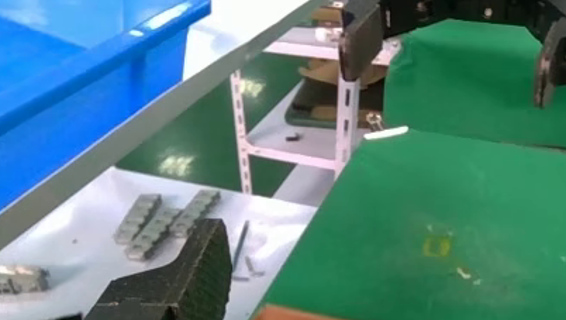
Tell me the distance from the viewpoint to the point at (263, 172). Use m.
~2.312 metres
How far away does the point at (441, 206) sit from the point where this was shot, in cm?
~79.7 centimetres
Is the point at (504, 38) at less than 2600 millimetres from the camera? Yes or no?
yes
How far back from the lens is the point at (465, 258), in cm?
~70.4 centimetres
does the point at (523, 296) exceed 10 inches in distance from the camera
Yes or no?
yes
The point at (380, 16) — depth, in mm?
~327 millimetres
